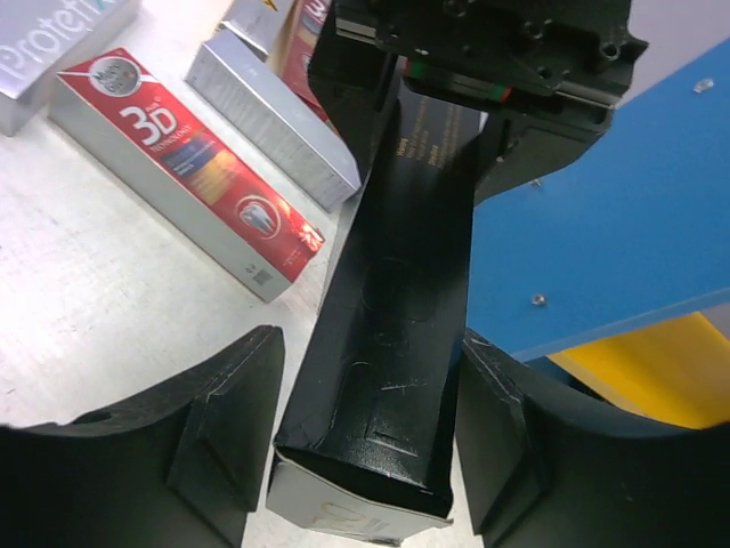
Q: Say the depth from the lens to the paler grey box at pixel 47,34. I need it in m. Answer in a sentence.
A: The paler grey box at pixel 47,34 sits 0.276 meters from the camera.
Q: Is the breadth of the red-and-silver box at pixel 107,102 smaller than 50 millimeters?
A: no
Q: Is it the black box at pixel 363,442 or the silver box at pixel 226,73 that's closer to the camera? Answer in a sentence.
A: In the depth comparison of the black box at pixel 363,442 and the silver box at pixel 226,73, the closer one is the black box.
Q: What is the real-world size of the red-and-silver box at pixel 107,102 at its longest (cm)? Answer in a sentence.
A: Measured end to end, the red-and-silver box at pixel 107,102 is approximately 19.2 centimeters.
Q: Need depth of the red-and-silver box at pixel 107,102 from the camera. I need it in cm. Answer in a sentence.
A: The z-distance from the camera to the red-and-silver box at pixel 107,102 is 28.3 centimeters.
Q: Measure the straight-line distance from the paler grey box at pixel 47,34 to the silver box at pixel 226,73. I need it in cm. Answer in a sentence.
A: The paler grey box at pixel 47,34 and the silver box at pixel 226,73 are 11.9 centimeters apart.
